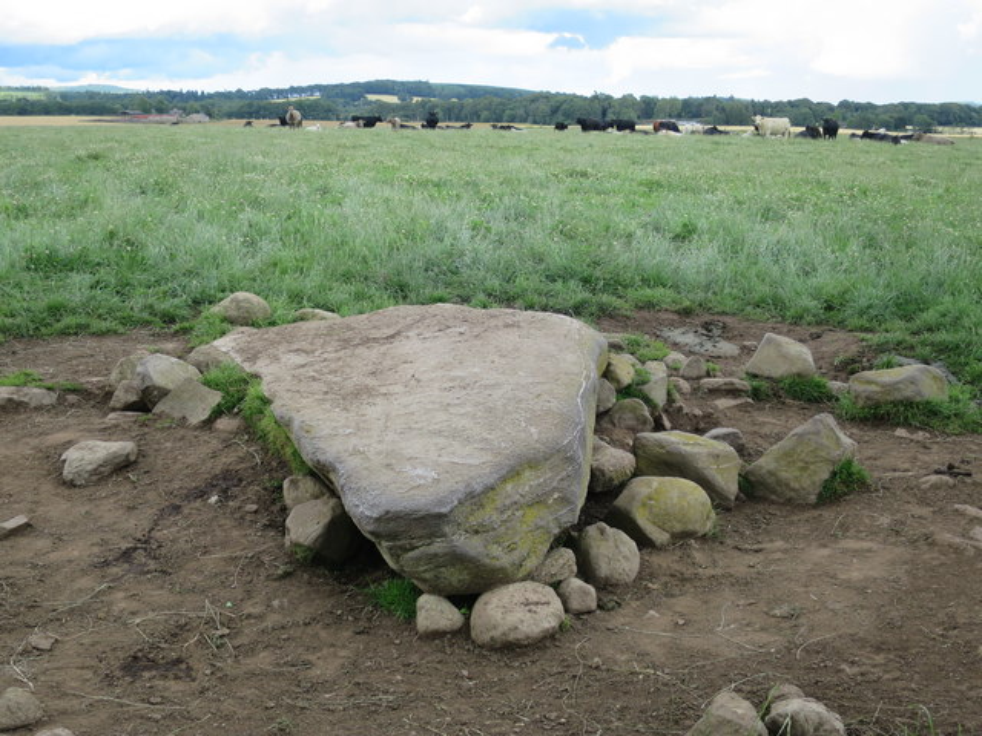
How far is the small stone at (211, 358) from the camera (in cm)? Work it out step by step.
Endpoints: (185, 358), (232, 362)
Actual size ≈ 34.5 cm
Size in pixels = sqrt((232 - 185)^2 + (362 - 358)^2) = 47 px
Focal length ≈ 920 px
Distance = focal length * actual size / size in pixels = 920 * 34.5 / 47 = 675.3 cm
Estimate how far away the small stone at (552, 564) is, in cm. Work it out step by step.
Endpoints: (572, 550), (545, 584)
Actual size ≈ 20.0 cm
Size in pixels = sqrt((572 - 545)^2 + (584 - 550)^2) = 43 px
Distance = focal length * actual size / size in pixels = 920 * 20.0 / 43 = 427.9 cm
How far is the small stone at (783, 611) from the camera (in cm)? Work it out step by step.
Endpoints: (768, 611), (800, 612)
Actual size ≈ 13.7 cm
Size in pixels = sqrt((800 - 768)^2 + (612 - 611)^2) = 32 px
Distance = focal length * actual size / size in pixels = 920 * 13.7 / 32 = 393.9 cm
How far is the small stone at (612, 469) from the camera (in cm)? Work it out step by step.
Endpoints: (597, 436), (597, 494)
Actual size ≈ 32.2 cm
Size in pixels = 494 - 436 = 58 px
Distance = focal length * actual size / size in pixels = 920 * 32.2 / 58 = 510.8 cm
